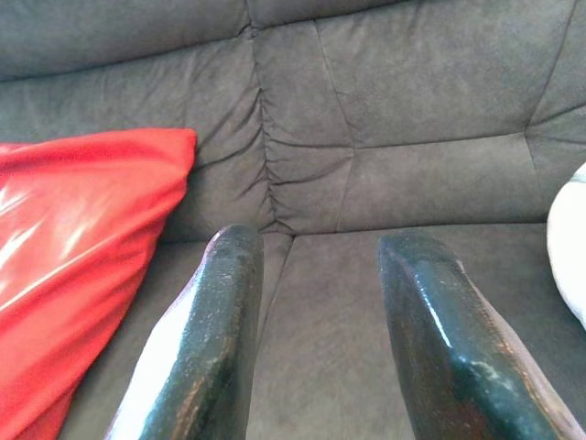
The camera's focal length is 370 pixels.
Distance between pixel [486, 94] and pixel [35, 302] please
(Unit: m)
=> ~0.606m.
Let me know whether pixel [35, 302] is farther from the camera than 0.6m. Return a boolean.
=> False
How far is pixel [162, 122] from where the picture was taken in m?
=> ~0.598m.
